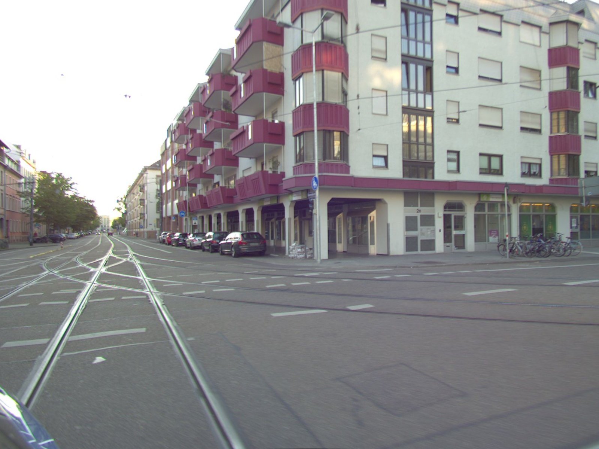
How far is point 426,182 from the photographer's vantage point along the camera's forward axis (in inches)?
745

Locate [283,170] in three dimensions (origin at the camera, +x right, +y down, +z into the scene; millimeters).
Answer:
(-907, -2954, 21198)

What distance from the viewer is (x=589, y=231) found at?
25.0 m

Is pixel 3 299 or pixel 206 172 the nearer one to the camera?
pixel 3 299

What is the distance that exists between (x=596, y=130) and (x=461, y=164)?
12538 mm

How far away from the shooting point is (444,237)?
20590 millimetres

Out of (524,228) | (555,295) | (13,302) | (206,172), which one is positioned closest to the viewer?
(555,295)

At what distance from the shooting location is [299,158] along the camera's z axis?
1820cm

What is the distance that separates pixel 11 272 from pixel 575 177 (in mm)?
30577

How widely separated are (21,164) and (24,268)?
64.9 meters

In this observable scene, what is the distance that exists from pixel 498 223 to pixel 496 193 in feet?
8.03

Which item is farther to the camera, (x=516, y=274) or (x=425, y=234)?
(x=425, y=234)

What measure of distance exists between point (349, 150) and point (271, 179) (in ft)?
15.3

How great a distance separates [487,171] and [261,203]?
14.0 metres

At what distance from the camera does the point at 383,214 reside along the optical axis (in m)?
19.6

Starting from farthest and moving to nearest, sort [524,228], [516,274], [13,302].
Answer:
[524,228] > [516,274] > [13,302]

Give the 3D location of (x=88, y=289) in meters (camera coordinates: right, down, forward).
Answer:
(-5.69, 1.72, 10.33)

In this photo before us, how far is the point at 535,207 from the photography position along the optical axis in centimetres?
2323

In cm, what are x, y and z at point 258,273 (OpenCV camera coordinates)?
(-140, 166, 1315)

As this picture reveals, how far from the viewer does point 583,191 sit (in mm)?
20915

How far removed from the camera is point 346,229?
22362 millimetres

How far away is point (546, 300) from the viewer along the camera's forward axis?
7.39 metres

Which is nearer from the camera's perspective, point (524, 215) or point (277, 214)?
point (524, 215)
